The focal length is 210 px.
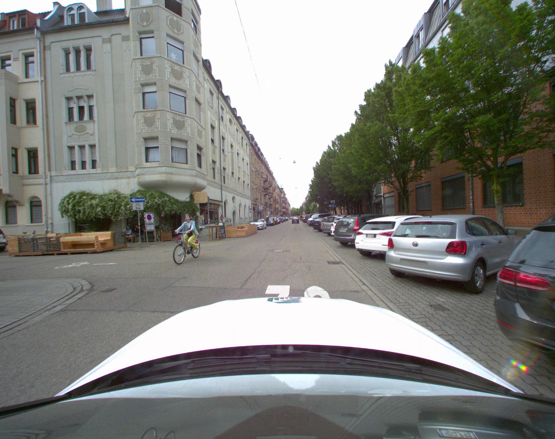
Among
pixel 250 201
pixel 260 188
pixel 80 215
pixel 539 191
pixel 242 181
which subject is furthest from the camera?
pixel 260 188

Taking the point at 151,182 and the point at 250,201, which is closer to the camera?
the point at 151,182

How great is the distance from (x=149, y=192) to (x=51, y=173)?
8.50m

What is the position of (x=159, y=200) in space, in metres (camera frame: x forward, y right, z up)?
(14.00, -8.20, 1.17)

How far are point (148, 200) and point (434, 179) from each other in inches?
875

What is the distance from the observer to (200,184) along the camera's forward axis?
53.9 feet

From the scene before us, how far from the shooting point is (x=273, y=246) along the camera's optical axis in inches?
433

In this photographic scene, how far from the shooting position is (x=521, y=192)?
11.0 meters

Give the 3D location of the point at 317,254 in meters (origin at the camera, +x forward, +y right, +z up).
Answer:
(8.64, 1.50, -1.49)

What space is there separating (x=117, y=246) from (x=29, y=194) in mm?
10534

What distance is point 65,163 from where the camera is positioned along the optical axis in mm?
15545

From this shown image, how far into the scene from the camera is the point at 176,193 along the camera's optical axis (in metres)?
15.3

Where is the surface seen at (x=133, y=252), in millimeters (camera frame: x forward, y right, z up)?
(10982, -7824, -1767)

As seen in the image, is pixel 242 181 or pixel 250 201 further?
pixel 250 201

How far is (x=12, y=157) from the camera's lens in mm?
15345

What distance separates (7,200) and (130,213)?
1125cm

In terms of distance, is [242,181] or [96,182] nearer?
[96,182]

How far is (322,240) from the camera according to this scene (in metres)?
13.5

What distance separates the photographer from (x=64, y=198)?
14801 mm

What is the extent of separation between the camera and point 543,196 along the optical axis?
392 inches

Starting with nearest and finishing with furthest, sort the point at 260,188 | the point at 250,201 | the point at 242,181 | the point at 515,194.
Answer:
1. the point at 515,194
2. the point at 242,181
3. the point at 250,201
4. the point at 260,188

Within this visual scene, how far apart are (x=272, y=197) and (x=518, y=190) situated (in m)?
64.3

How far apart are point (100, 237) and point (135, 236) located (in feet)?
8.68
